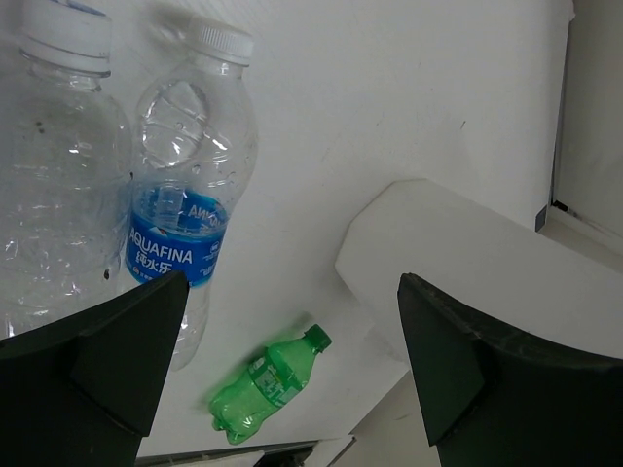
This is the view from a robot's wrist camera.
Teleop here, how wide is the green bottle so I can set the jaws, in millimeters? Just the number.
58
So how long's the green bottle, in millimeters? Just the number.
159
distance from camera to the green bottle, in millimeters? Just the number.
419
